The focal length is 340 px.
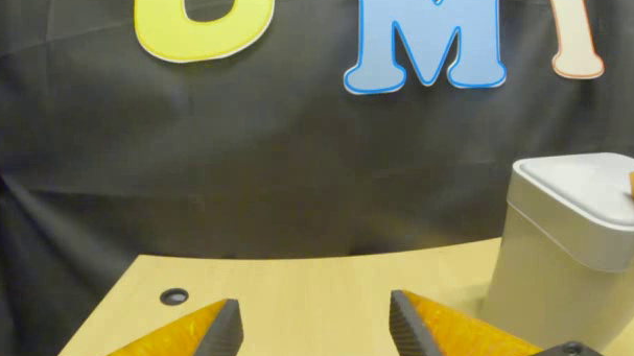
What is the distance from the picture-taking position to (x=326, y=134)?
0.591 m

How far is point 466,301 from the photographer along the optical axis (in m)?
0.507

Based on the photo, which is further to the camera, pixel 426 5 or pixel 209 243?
pixel 209 243

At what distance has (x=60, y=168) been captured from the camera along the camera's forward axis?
0.594m

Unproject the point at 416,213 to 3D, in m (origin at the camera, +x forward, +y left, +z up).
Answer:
(0.646, -0.199, -0.083)

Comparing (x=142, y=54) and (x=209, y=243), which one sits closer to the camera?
(x=142, y=54)

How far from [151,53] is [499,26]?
2.256ft

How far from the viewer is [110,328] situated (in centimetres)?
43.3

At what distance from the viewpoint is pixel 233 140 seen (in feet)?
1.931

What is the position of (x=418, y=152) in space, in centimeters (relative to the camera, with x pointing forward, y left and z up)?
(60.7, -19.1, 5.2)

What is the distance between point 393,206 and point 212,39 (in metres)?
0.494

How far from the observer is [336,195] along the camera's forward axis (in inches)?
24.74

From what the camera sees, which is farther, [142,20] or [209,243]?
[209,243]

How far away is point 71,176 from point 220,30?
1.610ft

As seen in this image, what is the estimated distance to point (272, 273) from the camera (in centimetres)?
62.6

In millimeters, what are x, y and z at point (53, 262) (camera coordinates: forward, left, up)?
(675, 711, -282)

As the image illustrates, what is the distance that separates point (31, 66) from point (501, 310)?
3.391ft

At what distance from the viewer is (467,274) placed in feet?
1.905

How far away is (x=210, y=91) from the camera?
0.560 meters

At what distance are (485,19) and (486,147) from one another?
0.294 m

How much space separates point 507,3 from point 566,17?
17.2 centimetres
